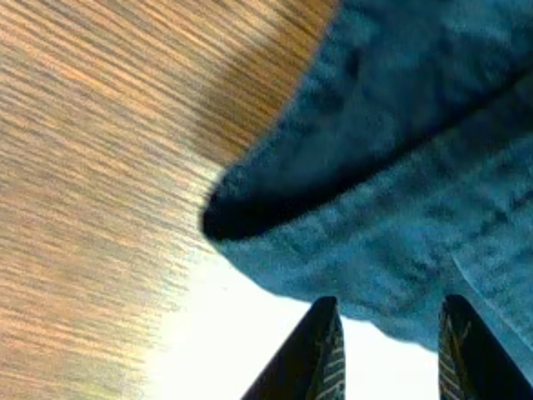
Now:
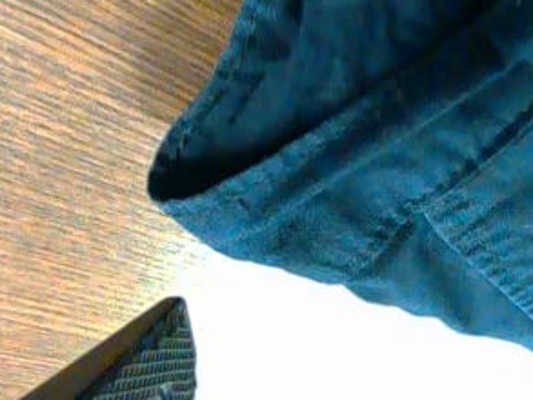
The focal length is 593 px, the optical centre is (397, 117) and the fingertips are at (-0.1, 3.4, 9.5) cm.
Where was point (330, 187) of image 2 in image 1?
[375, 233]
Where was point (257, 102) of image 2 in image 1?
[309, 151]
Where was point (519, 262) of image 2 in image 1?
out of view
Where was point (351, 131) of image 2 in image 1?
[400, 183]
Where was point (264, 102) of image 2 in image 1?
[316, 151]
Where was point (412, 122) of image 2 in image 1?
[454, 176]
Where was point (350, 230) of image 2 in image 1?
[386, 272]
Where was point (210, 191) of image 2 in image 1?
[265, 235]
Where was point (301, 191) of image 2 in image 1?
[348, 237]
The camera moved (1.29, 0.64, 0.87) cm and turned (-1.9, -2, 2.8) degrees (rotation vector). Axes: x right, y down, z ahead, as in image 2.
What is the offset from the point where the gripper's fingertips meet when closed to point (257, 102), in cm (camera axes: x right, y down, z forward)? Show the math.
In image 1: (309, 151)
Lens distortion: small
Without the rotation = (309, 151) rotated by (1.9, 2, -2.8) degrees = (331, 135)
Parallax in x = 331 - 257 = 74 px
Pixels from centre = 331 - 397 = -66 px
Depth = (focal length * move right - pixels from centre * move ahead) / parallax = (593 * 1.29 - (-66) * 0.87) / 74 = (764.97 - (-57.42)) / 74 = 822.39 / 74 = 11.1 cm
Right of the camera = (x - centre x) * depth / focal length = (257 - 397) * 11.1 / 593 = -2.6 cm
Down from the camera = (y - centre y) * depth / focal length = (102 - 117) * 11.1 / 593 = -0.3 cm
From the fingertips = (right, down, depth) - fingertips = (-2.6, -0.3, 11.1) - (-0.1, 3.4, 9.5) = (-2.5, -3.7, 1.6) cm
Between the fingers? no
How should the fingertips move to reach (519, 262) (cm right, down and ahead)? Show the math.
In image 1: out of view, so can't triangulate
Depth by eye ≈ 15.3 cm
Right of the camera = (x - centre x) * depth / focal length = (519 - 397) * 15.3 / 593 = 3.1 cm
Down from the camera = (y - centre y) * depth / focal length = (262 - 117) * 15.3 / 593 = 3.7 cm
From the fingertips = (right, down, depth) - fingertips = (3.1, 3.7, 15.3) - (-0.1, 3.4, 9.5) = (3.2, 0.3, 5.8) cm
Between the fingers? no
